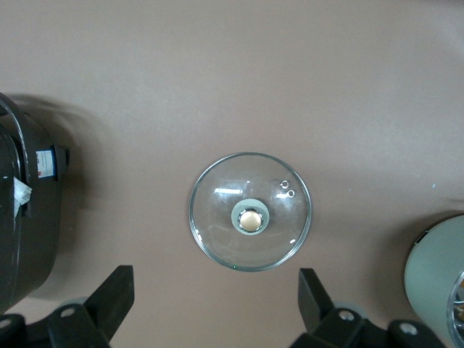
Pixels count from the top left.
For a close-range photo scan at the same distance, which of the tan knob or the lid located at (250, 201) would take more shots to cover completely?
The lid.

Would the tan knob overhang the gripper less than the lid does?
Yes.

